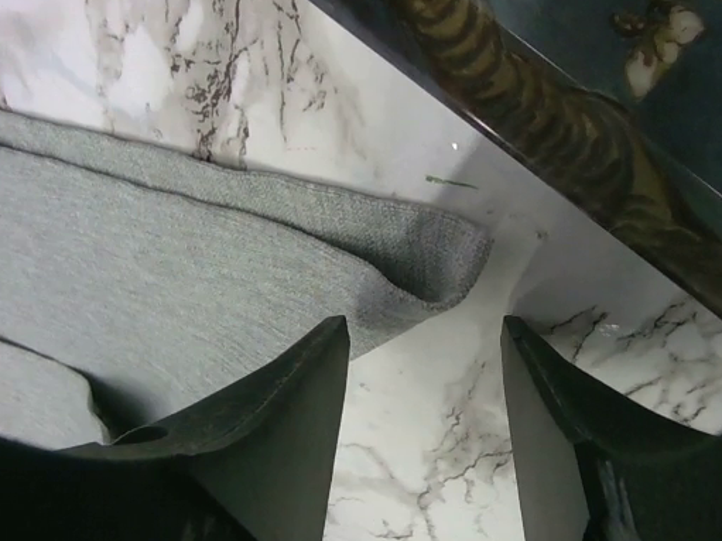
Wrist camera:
Is the gripper lined up with the cloth @ 161,270 to within 4cm? (Y/N)
Answer:
N
Along the approach direction, how far is the cloth @ 161,270 past the fingertips in cm?
Answer:
5.3cm
